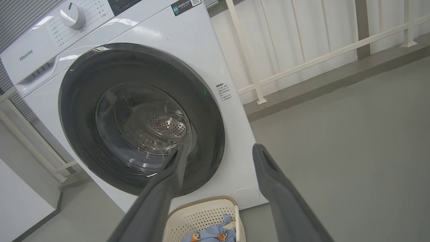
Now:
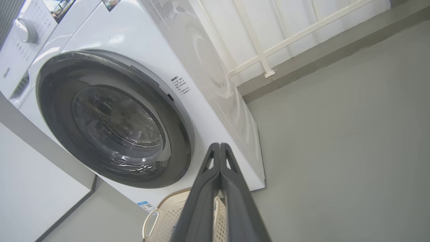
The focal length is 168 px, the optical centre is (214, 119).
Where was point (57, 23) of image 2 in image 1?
[115, 15]
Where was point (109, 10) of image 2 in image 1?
[176, 14]
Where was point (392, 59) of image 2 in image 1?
[365, 98]
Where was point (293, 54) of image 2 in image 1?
[280, 87]
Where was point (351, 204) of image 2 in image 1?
[358, 209]
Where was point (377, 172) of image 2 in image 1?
[373, 182]
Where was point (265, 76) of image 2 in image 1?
[258, 103]
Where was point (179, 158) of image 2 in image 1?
[207, 163]
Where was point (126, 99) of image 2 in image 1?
[163, 99]
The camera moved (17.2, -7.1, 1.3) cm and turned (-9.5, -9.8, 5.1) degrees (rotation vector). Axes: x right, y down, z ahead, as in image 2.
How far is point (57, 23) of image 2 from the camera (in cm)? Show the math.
Match in image 1: (115, 15)
Lens distortion: too large to triangulate
Depth by eye ≈ 37.7 cm
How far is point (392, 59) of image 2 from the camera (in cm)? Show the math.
Match in image 1: (365, 98)
Lens distortion: too large to triangulate
Depth by eye ≈ 72.0 cm
